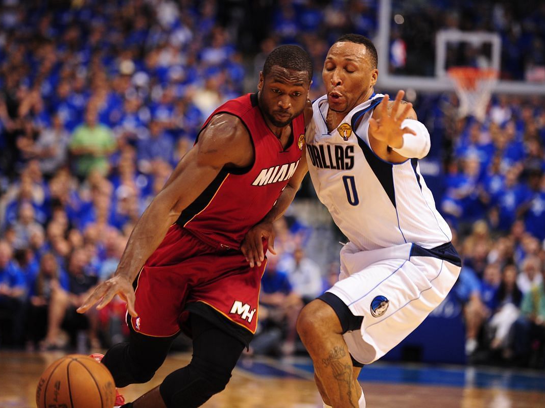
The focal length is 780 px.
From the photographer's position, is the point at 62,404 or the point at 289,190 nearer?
the point at 62,404

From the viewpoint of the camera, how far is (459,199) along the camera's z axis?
1416cm

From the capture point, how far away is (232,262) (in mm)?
4659

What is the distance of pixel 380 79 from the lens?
40.0 ft

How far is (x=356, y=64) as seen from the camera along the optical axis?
15.0ft

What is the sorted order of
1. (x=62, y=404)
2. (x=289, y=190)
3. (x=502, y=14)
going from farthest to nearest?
1. (x=502, y=14)
2. (x=289, y=190)
3. (x=62, y=404)

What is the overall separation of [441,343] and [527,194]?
4.56 meters

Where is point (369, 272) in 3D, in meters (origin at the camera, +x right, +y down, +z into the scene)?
(0.55, 0.39, 4.41)

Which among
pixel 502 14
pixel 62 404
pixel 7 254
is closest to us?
pixel 62 404

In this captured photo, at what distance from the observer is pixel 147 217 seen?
4099 mm

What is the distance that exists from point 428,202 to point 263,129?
3.59 feet

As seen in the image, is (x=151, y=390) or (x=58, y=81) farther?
(x=58, y=81)

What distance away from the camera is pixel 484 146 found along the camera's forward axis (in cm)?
1516

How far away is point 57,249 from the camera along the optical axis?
11151mm

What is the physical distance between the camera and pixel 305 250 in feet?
43.8

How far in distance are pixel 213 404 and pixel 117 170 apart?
6800 mm

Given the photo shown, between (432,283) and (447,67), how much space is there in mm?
8855

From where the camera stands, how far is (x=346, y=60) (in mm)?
4572

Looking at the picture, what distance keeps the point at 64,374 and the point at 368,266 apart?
1.80 meters

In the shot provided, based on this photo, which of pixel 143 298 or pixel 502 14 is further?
pixel 502 14

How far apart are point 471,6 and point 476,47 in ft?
2.71

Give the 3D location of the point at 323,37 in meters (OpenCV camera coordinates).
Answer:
(1.19, -3.91, 18.29)

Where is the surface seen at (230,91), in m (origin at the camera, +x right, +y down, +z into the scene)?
(-0.87, -2.32, 15.95)
